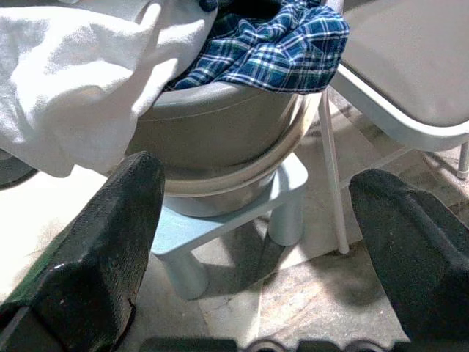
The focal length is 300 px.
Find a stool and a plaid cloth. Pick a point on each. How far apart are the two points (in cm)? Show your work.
Stool: pixel (181, 232), depth ≈ 47.2 cm
Plaid cloth: pixel (289, 53), depth ≈ 20.1 cm
Gap in the image plane ≈ 21.4 cm
Depth gap = 47.2 - 20.1 = 27.1 cm
Straight-line distance = √(gap in the image plane² + depth gap²) = √(21.4² + 27.1²) = 34.5 cm
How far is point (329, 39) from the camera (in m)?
0.208
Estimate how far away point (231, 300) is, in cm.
68.7
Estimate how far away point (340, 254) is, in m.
0.723
